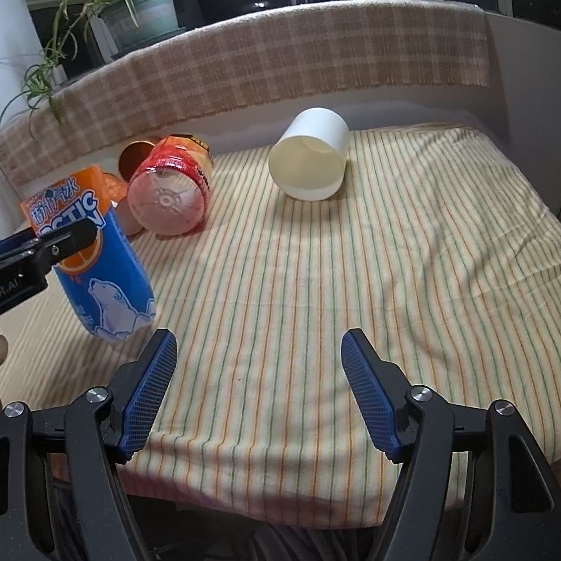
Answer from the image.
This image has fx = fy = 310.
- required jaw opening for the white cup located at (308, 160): 6.8 cm
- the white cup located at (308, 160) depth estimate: 26.9 cm
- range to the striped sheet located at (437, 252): 21.0 cm
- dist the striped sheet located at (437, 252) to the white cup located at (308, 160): 14.0 cm
